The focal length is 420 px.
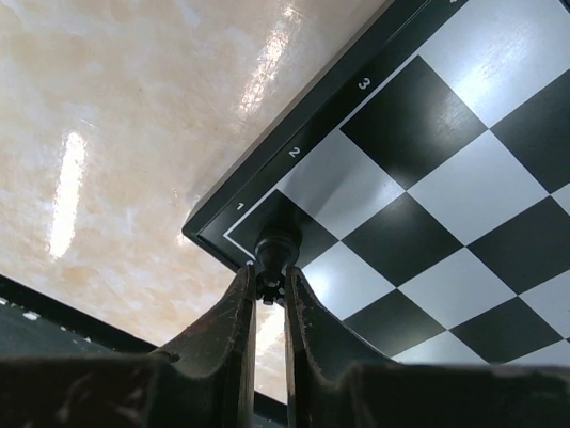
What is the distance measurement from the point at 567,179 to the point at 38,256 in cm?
23.8

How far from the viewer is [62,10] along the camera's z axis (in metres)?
0.14

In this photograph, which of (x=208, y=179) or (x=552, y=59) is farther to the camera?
(x=208, y=179)

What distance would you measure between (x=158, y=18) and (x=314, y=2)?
0.05m

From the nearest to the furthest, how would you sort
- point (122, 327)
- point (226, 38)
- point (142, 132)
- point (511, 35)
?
point (511, 35) → point (226, 38) → point (142, 132) → point (122, 327)

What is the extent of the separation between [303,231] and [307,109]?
4.7 cm

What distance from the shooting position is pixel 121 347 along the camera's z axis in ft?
0.84

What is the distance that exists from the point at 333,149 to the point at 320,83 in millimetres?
22

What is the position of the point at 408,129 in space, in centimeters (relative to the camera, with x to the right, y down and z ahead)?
(3.8, -2.6, 12.9)

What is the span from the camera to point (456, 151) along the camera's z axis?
13.0 centimetres

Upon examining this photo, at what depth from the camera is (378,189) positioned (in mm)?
142

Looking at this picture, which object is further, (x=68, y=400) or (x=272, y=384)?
(x=272, y=384)

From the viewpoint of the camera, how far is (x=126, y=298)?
0.23m

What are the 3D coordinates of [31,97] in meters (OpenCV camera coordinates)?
(-0.101, -0.046, 0.165)

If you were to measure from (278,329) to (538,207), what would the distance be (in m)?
0.14

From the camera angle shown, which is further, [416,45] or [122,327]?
[122,327]

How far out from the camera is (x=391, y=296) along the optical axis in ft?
0.55

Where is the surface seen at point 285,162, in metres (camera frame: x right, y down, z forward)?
(0.000, -0.017, 0.143)

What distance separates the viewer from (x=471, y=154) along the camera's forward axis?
130mm

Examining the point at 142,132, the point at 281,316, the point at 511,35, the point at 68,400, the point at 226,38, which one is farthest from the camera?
the point at 281,316

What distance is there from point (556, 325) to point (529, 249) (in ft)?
0.14

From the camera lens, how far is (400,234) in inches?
5.95

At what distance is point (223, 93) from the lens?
15.0 centimetres
